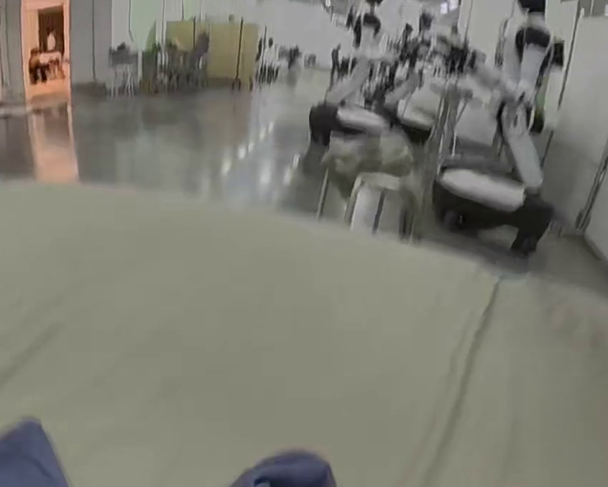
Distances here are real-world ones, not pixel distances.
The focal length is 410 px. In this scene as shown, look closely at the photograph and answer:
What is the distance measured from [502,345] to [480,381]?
0.381 feet

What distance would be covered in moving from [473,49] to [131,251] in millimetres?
1986

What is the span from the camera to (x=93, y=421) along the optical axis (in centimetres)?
33.2

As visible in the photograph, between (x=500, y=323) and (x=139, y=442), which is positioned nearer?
(x=139, y=442)

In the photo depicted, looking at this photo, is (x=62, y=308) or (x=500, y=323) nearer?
(x=62, y=308)

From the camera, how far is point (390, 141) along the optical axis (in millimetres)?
1387

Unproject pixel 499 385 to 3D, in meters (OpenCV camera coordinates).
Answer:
(0.268, 0.175, 0.490)

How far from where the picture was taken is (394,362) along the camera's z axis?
0.49 m

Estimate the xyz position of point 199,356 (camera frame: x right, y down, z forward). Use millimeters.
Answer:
(-119, 127, 444)

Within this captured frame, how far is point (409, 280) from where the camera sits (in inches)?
27.58

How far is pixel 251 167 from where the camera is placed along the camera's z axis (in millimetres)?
3050

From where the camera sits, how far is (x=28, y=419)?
308mm

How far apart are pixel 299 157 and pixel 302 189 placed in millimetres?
864

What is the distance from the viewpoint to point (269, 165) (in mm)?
3140

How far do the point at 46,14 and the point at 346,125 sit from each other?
20.638 ft

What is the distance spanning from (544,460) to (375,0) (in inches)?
148.59

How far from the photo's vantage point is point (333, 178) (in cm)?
143.7

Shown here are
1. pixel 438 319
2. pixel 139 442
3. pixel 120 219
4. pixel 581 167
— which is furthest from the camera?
pixel 581 167

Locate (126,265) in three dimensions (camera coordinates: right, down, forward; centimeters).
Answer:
(-27.5, 2.8, 59.7)

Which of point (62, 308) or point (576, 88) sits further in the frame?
point (576, 88)

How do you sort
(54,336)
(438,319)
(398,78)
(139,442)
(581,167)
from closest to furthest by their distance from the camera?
(139,442)
(54,336)
(438,319)
(581,167)
(398,78)

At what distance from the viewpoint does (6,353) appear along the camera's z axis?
0.38 meters

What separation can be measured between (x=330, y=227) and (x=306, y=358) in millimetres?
419
